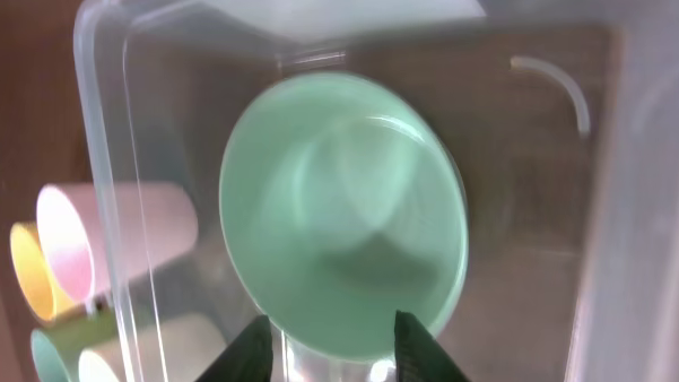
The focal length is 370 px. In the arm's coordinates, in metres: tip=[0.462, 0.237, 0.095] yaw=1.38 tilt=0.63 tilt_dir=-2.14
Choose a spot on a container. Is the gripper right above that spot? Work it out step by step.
Container: pixel (565, 332)
Where the gripper would land: (437, 242)
Offset right in the picture ~ 0.054 m
Offset up in the picture ~ -0.031 m
Picture right, in the arm's axes = (cos(yaw), sin(yaw)) = (cos(1.38), sin(1.38)) = (0.190, 0.982)
Picture up, in the arm's axes = (-sin(yaw), cos(yaw)) = (-0.982, 0.190)
Move = offset right * picture right + offset up * picture up = 0.054 * (0.190, 0.982) + (-0.031) * (-0.982, 0.190) = (0.041, 0.047) m
Target = tip + move = (0.462, 0.237) + (0.041, 0.047) = (0.503, 0.284) m
Distance to move = sqrt(0.041**2 + 0.047**2) = 0.062 m
Lined up (within 0.02 m)? 0.062 >= 0.02, so no
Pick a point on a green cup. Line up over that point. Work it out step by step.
Green cup: pixel (344, 210)
Where the gripper would land: (437, 242)
Offset right in the picture ~ -0.050 m
Offset up in the picture ~ 0.008 m
Picture right, in the arm's axes = (cos(yaw), sin(yaw)) = (cos(1.38), sin(1.38)) = (0.190, 0.982)
Picture up, in the arm's axes = (-sin(yaw), cos(yaw)) = (-0.982, 0.190)
Move = offset right * picture right + offset up * picture up = -0.050 * (0.190, 0.982) + 0.008 * (-0.982, 0.190) = (-0.017, -0.048) m
Target = tip + move = (0.462, 0.237) + (-0.017, -0.048) = (0.445, 0.189) m
Distance to move = sqrt((-0.017)**2 + (-0.048)**2) = 0.051 m
Lined up before the move (within 0.02 m)? 0.051 >= 0.02, so no
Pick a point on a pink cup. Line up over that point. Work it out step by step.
Pink cup: pixel (155, 236)
Where the gripper would land: (437, 242)
Offset right in the picture ~ -0.187 m
Offset up in the picture ~ -0.025 m
Picture right, in the arm's axes = (cos(yaw), sin(yaw)) = (cos(1.38), sin(1.38)) = (0.190, 0.982)
Picture up, in the arm's axes = (-sin(yaw), cos(yaw)) = (-0.982, 0.190)
Move = offset right * picture right + offset up * picture up = -0.187 * (0.190, 0.982) + (-0.025) * (-0.982, 0.190) = (-0.011, -0.188) m
Target = tip + move = (0.462, 0.237) + (-0.011, -0.188) = (0.451, 0.049) m
Distance to move = sqrt((-0.011)**2 + (-0.188)**2) = 0.188 m
Lined up before the move (within 0.02 m)? 0.188 >= 0.02, so no
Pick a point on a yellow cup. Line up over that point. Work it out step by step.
Yellow cup: pixel (40, 298)
Where the gripper would land: (437, 242)
Offset right in the picture ~ -0.303 m
Offset up in the picture ~ -0.091 m
Picture right, in the arm's axes = (cos(yaw), sin(yaw)) = (cos(1.38), sin(1.38)) = (0.190, 0.982)
Picture up, in the arm's axes = (-sin(yaw), cos(yaw)) = (-0.982, 0.190)
Move = offset right * picture right + offset up * picture up = -0.303 * (0.190, 0.982) + (-0.091) * (-0.982, 0.190) = (0.032, -0.315) m
Target = tip + move = (0.462, 0.237) + (0.032, -0.315) = (0.494, -0.078) m
Distance to move = sqrt(0.032**2 + (-0.315)**2) = 0.317 m
Lined up before the move (within 0.02 m)? 0.317 >= 0.02, so no
